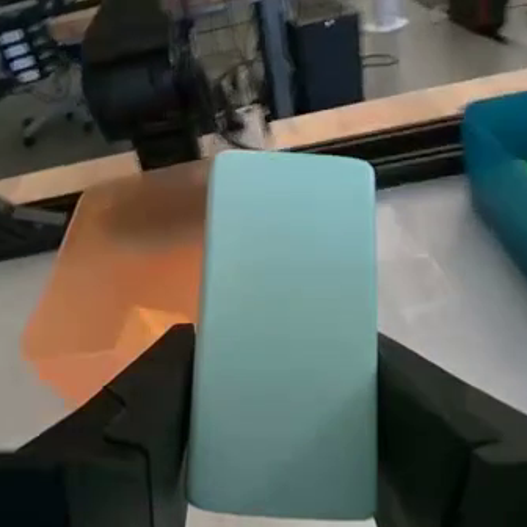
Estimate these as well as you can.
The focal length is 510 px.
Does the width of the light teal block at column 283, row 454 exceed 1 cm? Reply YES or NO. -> YES
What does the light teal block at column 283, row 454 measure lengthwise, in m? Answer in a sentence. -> The physical length of the light teal block at column 283, row 454 comes to roughly 0.062 m.
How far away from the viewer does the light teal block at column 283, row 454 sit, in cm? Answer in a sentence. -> The light teal block at column 283, row 454 sits 8.1 cm from the camera.
